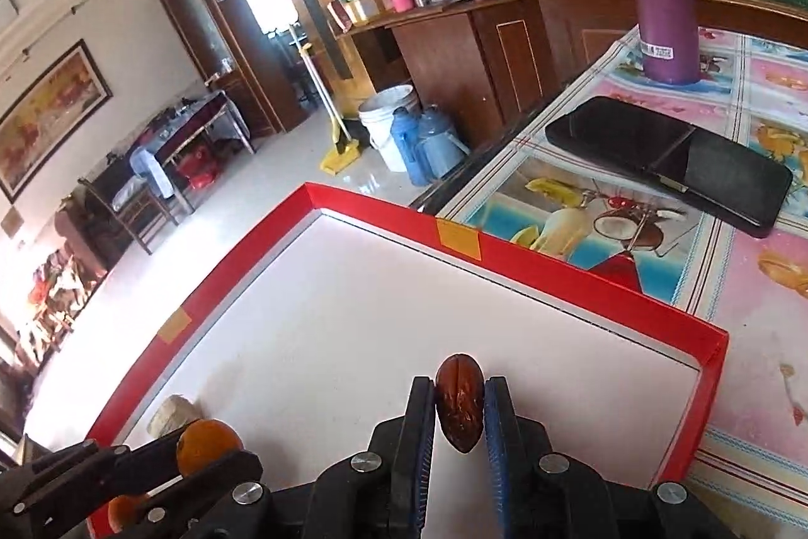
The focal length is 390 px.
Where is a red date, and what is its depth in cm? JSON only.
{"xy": [458, 410], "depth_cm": 11.5}
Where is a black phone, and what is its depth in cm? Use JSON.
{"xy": [672, 164], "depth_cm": 20.1}
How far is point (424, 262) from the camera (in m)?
0.20
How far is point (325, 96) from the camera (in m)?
1.95
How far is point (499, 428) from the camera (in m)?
0.09
